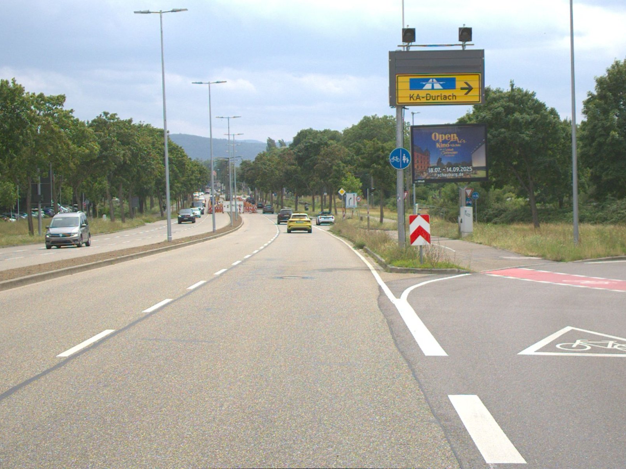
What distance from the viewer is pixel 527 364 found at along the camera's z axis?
13.3m

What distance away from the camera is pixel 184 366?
13070 millimetres

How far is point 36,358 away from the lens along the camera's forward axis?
13.6 m

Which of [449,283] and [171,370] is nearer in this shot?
[171,370]

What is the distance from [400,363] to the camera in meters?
13.4

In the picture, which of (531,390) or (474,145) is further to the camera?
(474,145)

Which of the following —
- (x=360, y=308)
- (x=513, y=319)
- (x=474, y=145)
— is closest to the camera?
(x=513, y=319)

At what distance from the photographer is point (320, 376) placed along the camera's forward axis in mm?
12267

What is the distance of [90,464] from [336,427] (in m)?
2.15

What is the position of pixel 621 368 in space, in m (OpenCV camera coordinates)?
(2.98, 1.29, 13.02)

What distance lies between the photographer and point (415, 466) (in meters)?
7.98

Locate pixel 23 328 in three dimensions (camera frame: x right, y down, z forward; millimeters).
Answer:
(-3676, 1192, 16996)

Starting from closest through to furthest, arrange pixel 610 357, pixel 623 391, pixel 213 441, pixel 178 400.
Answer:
pixel 213 441
pixel 178 400
pixel 623 391
pixel 610 357

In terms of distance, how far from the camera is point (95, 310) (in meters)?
19.9

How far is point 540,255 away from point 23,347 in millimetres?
28819

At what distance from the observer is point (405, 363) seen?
43.6ft

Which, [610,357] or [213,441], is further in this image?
[610,357]

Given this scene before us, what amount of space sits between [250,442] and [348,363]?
4.62 metres

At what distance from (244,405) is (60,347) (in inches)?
193

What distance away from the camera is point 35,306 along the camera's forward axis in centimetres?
2094

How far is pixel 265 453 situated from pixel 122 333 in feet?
27.4

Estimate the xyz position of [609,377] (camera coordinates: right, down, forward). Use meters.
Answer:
(2.74, 1.32, 12.42)

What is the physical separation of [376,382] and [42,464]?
14.3 ft
